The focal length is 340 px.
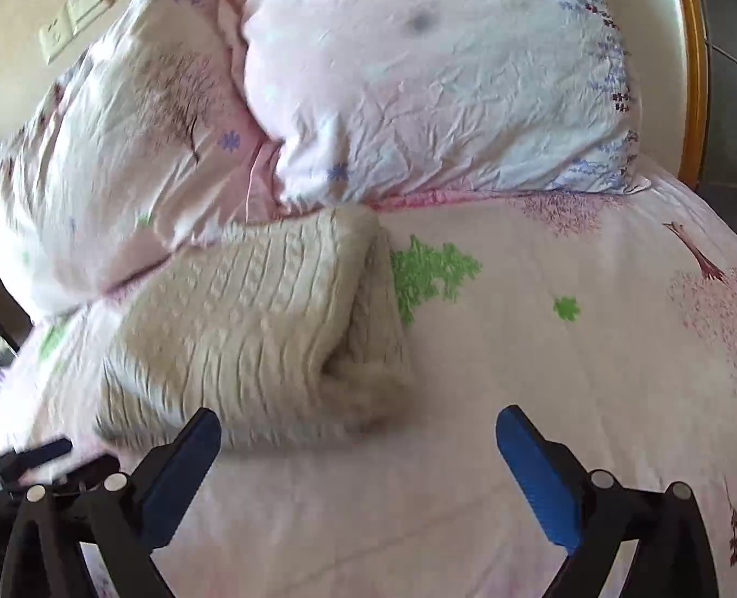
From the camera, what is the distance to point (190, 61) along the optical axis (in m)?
0.252

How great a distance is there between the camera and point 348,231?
0.232m

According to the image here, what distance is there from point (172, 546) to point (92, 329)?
0.334 metres

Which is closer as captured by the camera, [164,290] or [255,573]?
[255,573]

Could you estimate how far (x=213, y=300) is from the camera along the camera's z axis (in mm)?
210

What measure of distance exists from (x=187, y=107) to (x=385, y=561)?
0.414 meters

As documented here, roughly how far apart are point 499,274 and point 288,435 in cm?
19.6

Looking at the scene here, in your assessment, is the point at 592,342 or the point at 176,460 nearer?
the point at 176,460

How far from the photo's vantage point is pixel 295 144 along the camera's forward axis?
293 mm

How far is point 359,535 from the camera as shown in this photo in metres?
0.131

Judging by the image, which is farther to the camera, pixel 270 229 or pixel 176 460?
pixel 270 229

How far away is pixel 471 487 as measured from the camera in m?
0.138

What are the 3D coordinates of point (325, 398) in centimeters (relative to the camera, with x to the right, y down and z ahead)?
(-1.9, 4.5, 14.6)

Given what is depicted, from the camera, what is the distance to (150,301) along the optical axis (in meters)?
0.224

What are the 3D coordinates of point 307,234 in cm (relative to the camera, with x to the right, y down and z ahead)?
(-4.5, -4.7, 24.1)

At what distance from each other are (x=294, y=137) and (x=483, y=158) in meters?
0.183

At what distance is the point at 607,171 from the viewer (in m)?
0.290

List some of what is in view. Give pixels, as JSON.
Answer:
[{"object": "wall socket", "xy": [72, 18]}]
